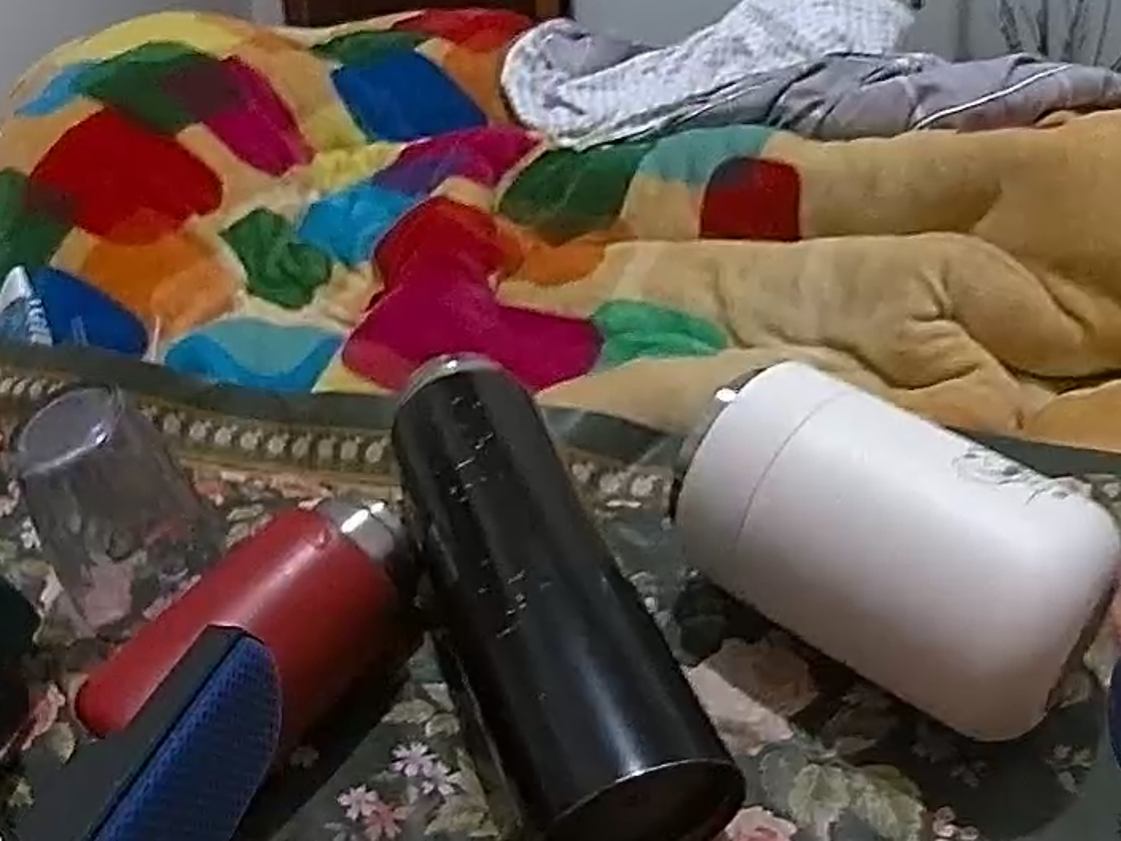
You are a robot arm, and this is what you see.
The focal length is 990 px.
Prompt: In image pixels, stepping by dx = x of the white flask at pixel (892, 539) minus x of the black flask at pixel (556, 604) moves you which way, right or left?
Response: right

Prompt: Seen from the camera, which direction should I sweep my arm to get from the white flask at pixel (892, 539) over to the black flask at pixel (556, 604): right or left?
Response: left

